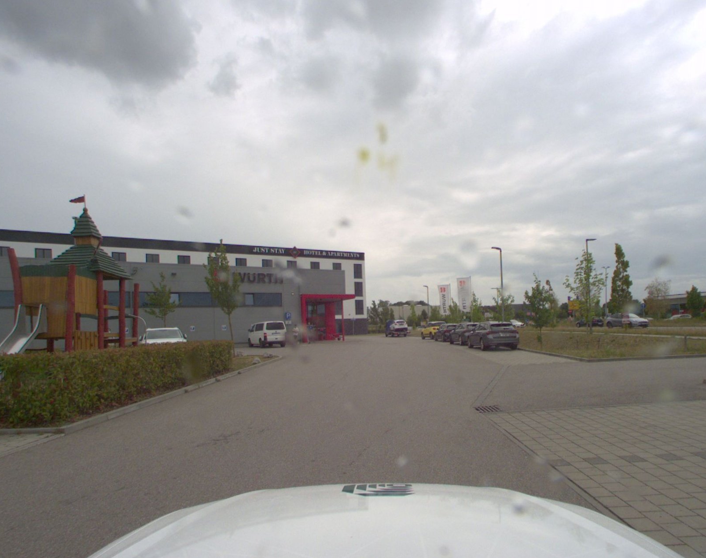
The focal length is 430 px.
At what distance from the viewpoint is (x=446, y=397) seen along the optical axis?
826 centimetres

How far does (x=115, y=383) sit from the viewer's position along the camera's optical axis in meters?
8.24

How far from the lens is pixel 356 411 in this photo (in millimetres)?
7259

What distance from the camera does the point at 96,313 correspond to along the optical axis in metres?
12.4

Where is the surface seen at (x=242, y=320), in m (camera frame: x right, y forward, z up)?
(-9.35, 36.62, -3.56)

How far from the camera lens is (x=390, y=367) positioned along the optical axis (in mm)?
14353

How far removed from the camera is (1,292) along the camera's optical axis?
29651 mm

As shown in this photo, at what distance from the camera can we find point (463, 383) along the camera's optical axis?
397 inches

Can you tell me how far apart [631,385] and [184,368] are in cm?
1047

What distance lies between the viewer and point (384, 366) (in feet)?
49.6

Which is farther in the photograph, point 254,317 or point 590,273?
point 254,317

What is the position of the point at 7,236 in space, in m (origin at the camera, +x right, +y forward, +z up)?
(-41.77, 54.44, 4.82)

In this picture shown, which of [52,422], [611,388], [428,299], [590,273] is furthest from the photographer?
[428,299]

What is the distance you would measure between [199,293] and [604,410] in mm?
33331

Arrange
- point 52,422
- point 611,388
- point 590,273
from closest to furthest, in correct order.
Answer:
point 52,422, point 611,388, point 590,273

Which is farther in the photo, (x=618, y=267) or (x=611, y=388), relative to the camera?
(x=618, y=267)

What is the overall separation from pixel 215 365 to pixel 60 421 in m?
6.33

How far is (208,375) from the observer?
1281 cm

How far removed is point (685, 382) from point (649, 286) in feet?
197

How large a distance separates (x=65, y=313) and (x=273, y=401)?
6.56 meters

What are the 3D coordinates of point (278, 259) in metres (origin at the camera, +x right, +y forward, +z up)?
(-11.87, 70.01, 2.97)

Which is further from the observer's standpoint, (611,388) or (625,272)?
(625,272)

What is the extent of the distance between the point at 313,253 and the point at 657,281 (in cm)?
5099
